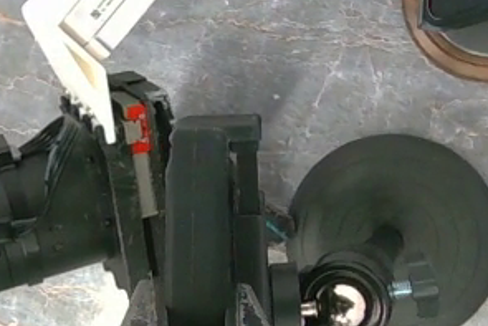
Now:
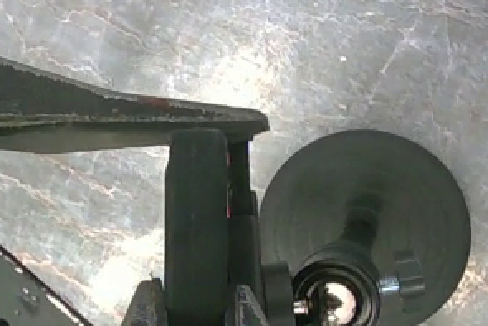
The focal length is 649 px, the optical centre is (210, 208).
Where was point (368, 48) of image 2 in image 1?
[298, 84]
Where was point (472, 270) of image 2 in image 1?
hidden
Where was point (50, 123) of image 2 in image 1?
moved
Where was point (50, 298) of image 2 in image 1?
out of view
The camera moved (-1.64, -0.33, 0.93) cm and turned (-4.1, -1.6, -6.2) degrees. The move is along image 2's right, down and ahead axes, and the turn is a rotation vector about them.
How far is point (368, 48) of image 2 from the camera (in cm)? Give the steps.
Match in image 1: (298, 84)
Lens distortion: small
Without the rotation = (298, 84) rotated by (4.1, 1.6, 6.2) degrees = (334, 46)
Disparity in x = 334 - 368 = -34 px
Pixels from centre = 334 - 210 = 124 px
Depth = (focal length · move right - pixels from centre · move ahead) / disparity = (649 · (-1.64) - 124 · 0.93) / (-34) = (-1064.36 - 115.32) / (-34) = -1179.68 / (-34) = 34.7 cm
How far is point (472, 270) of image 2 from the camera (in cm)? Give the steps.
Match in image 1: hidden, so can't triangulate
Depth ≈ 34.1 cm
